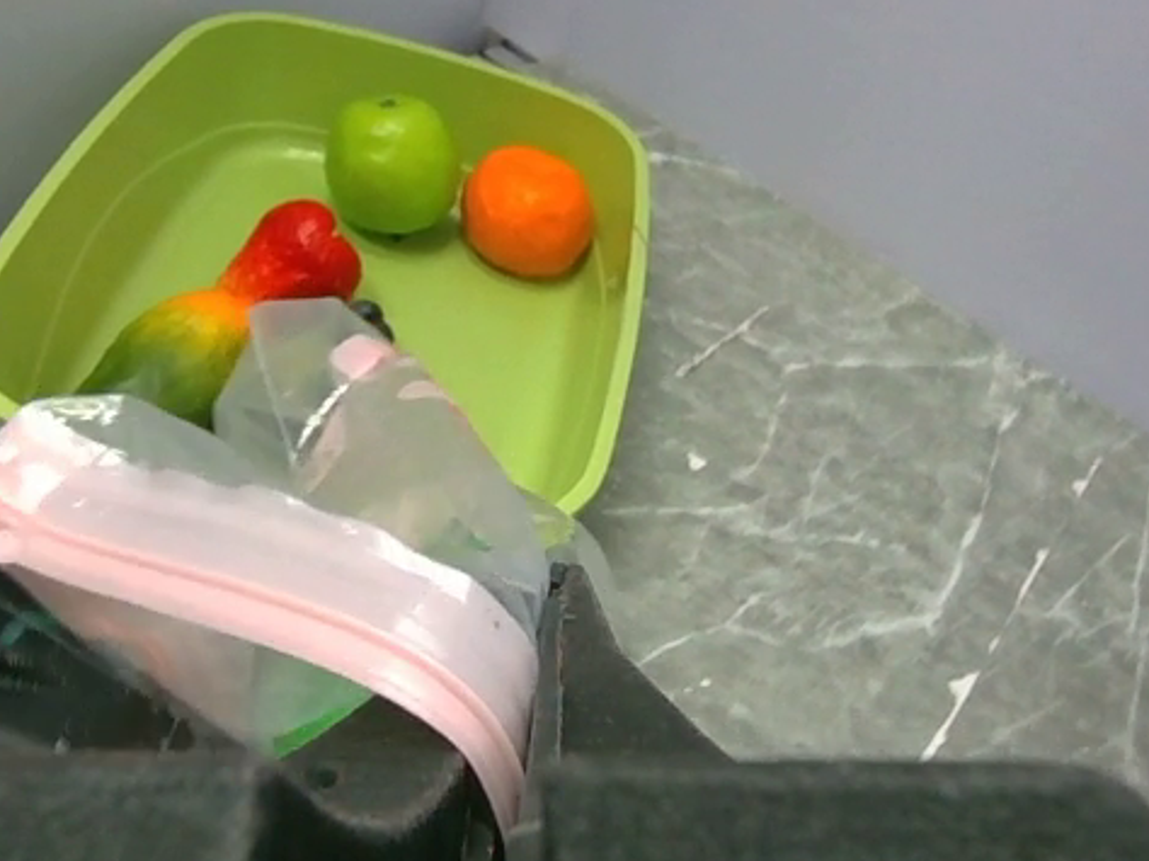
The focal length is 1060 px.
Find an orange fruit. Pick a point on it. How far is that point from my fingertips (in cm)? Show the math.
Where the fingertips would meet: at (543, 583), depth ≈ 14.9 cm
Orange fruit: at (524, 212), depth ≈ 60.7 cm
Ahead = object depth - fingertip depth = 60.7 - 14.9 = 45.8 cm
Right of the fingertips ≈ -2.8 cm
Down from the fingertips ≈ -15.6 cm
Total distance = √(ahead² + right² + down²) = √(45.8² + (-2.8)² + (-15.6)²) = 48.5 cm
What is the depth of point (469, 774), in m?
0.079
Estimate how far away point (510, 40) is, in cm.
85.7
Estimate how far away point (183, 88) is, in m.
0.585
